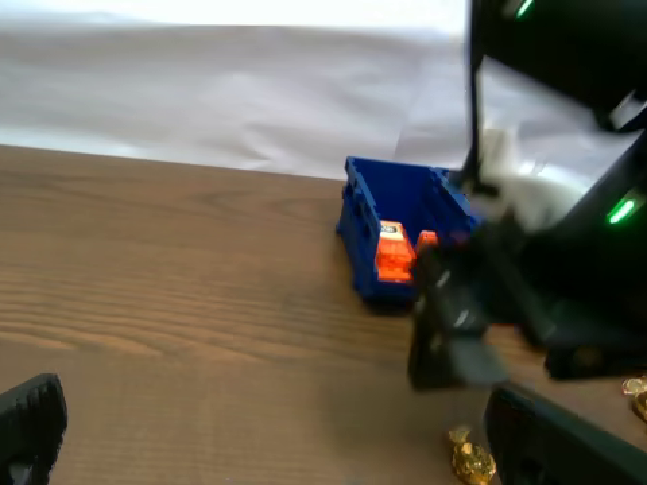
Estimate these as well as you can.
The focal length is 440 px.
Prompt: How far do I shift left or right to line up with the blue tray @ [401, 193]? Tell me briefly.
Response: I'd say 12.6 cm right.

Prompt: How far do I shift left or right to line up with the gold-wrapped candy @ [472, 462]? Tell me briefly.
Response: I'd say 11.9 cm right.

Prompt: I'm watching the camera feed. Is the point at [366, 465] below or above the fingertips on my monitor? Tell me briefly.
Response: In the picture, the point at [366, 465] is below the fingertips.

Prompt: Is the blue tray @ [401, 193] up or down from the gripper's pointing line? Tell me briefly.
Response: Go down.

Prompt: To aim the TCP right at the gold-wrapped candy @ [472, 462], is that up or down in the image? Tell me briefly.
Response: The answer is down.

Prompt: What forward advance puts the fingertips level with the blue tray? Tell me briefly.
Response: About 40.8 cm.

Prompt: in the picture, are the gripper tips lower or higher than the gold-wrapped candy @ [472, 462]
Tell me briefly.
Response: In the picture, the gripper tips appear higher than the gold-wrapped candy @ [472, 462].

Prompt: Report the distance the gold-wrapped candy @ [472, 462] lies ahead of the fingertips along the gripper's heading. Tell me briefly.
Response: Still 11.5 cm.

